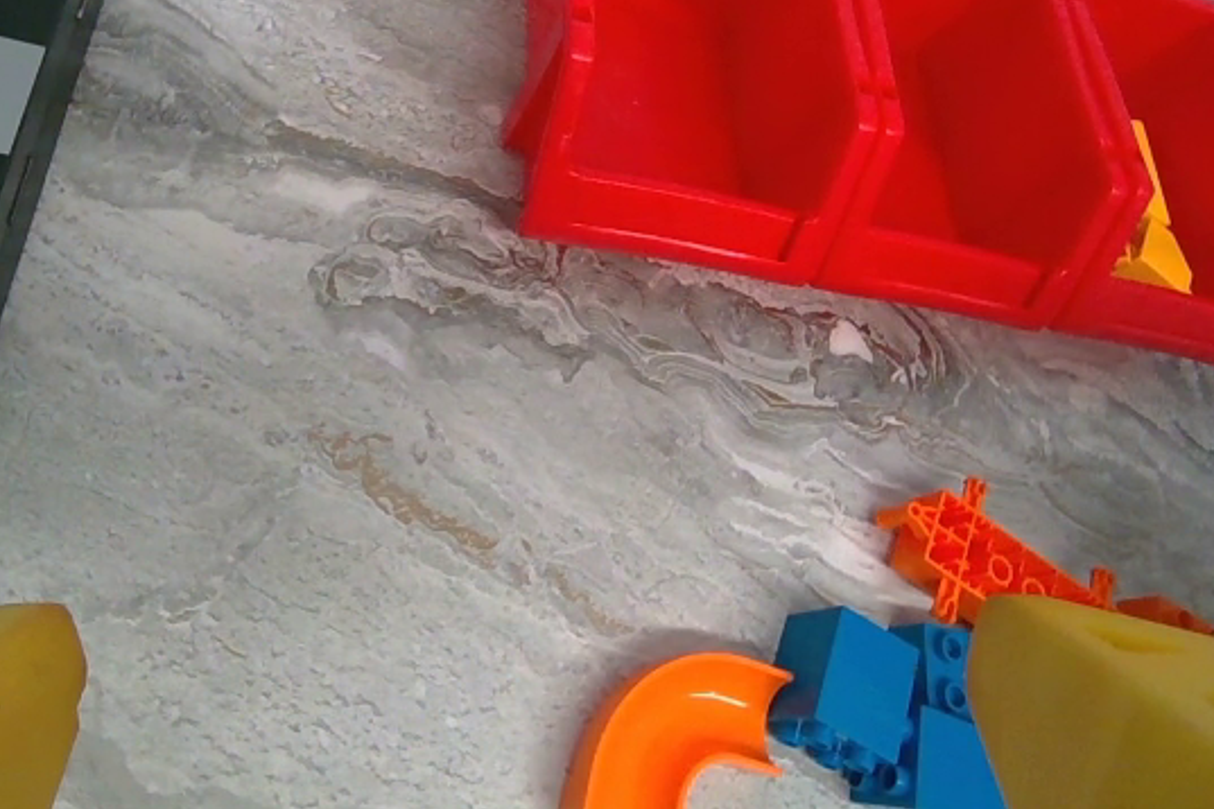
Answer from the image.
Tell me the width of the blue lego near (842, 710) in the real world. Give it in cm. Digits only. 3.8
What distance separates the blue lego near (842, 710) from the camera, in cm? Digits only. 27.7
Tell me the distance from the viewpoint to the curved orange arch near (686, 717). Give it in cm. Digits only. 28.0
